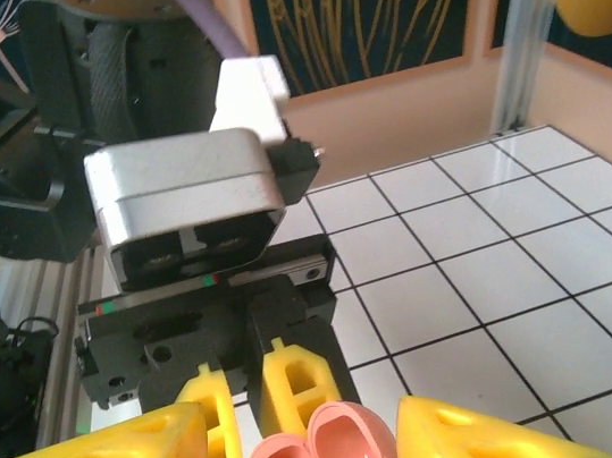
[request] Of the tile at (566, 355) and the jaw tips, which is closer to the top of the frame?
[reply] The tile at (566, 355)
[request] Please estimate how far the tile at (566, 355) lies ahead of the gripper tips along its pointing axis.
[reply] About 26.0 cm
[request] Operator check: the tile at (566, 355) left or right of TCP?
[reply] Right
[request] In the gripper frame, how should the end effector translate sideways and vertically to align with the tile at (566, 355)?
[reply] 25.3 cm to the right, 19.2 cm down
